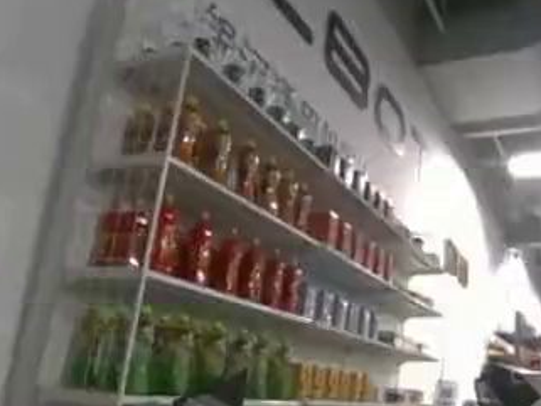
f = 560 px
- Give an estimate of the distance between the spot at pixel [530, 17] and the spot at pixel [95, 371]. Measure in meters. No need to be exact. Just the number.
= 4.3
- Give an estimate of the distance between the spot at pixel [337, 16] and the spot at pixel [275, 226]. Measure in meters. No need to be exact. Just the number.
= 1.9
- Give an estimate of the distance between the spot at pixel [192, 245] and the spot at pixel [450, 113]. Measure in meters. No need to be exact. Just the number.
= 4.4
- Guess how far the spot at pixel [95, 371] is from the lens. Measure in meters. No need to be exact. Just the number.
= 1.5
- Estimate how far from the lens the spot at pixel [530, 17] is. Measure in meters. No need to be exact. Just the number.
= 4.4
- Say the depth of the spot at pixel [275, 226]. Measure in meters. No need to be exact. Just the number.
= 2.0
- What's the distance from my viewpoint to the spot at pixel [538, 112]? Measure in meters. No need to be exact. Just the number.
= 5.1
